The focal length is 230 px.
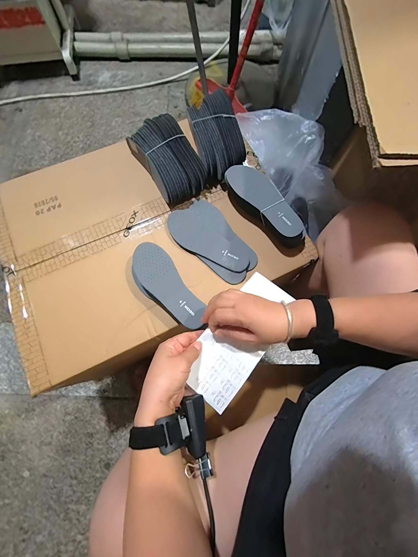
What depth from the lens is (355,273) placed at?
399mm

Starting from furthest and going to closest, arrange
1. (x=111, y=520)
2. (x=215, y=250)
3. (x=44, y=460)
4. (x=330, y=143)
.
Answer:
(x=330, y=143) → (x=44, y=460) → (x=215, y=250) → (x=111, y=520)

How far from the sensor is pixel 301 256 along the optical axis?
492mm

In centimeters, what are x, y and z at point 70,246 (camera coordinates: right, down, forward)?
(-29.1, -6.7, 49.2)

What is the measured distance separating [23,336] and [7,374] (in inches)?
18.04

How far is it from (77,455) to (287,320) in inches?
29.13

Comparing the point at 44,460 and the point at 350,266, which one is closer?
the point at 350,266

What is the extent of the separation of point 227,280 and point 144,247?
17.6cm

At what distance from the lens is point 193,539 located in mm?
226

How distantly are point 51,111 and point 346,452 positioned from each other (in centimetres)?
156.2

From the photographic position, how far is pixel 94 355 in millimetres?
434

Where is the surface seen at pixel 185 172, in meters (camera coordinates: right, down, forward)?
(-0.049, -0.220, 0.486)

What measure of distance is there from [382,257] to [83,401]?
2.753ft

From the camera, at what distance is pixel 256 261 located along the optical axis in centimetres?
48.6

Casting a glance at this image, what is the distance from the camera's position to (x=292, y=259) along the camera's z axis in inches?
19.23

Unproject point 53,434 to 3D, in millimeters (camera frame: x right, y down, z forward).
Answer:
(-450, 454, 681)

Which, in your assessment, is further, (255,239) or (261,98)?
(261,98)

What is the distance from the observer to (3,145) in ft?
3.39

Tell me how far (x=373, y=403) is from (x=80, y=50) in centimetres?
177.8

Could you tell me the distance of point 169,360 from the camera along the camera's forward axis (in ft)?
1.00

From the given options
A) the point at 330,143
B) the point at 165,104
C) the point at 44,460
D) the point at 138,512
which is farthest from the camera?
the point at 165,104

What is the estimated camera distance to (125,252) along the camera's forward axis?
1.607ft

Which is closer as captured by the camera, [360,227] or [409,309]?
[409,309]
